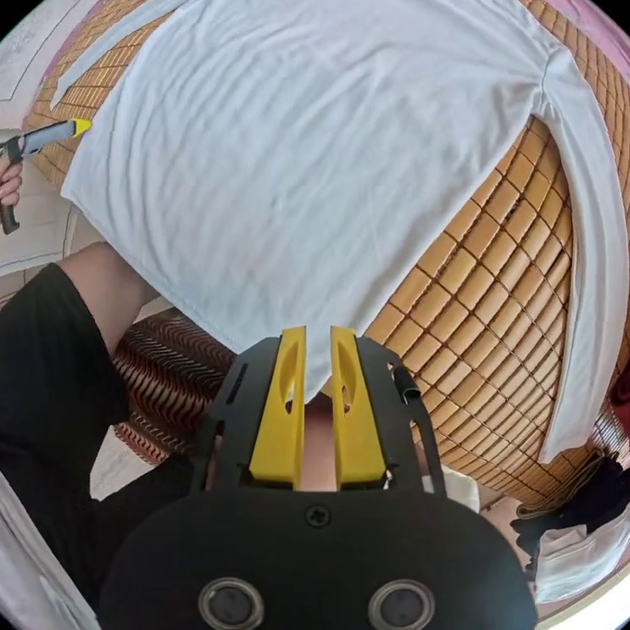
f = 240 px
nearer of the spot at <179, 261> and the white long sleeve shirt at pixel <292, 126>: white long sleeve shirt at pixel <292, 126>
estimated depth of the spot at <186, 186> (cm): 20.8
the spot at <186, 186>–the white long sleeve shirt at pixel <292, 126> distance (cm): 12.2
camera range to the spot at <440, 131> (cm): 15.8
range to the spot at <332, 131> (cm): 17.5
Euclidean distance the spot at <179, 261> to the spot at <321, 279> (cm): 15.7
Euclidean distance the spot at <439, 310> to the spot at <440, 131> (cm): 16.5
